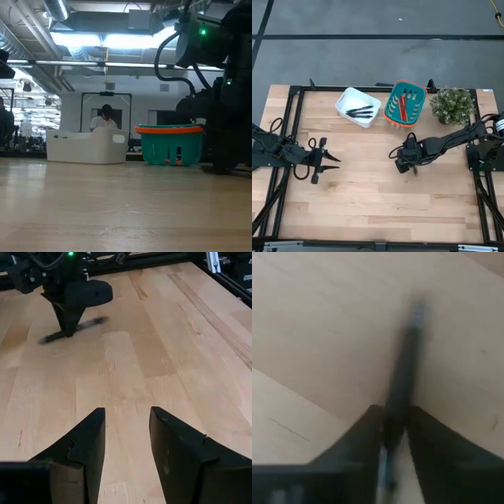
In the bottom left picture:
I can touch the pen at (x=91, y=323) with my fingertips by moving 41 millimetres left, 6 millimetres up and 358 millimetres forward.
